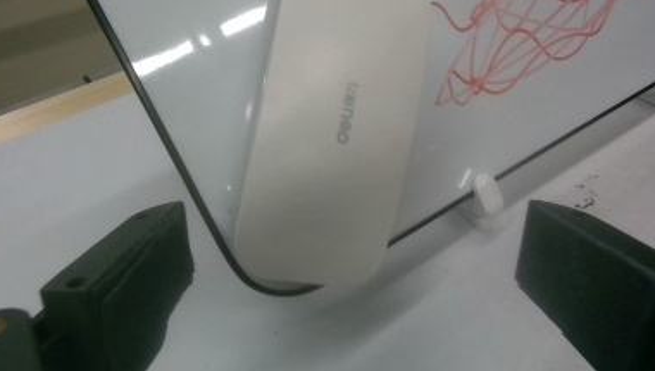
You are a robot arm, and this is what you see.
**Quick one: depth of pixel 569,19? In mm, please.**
That's 213 mm.

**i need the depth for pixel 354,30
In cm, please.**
Pixel 354,30 sits about 13.8 cm away.

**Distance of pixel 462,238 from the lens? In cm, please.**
About 20.9 cm.

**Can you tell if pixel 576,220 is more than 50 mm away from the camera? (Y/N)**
Y

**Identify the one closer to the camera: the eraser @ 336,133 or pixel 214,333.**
The eraser @ 336,133 is nearer the lens.

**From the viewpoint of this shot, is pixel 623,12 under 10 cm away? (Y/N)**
N

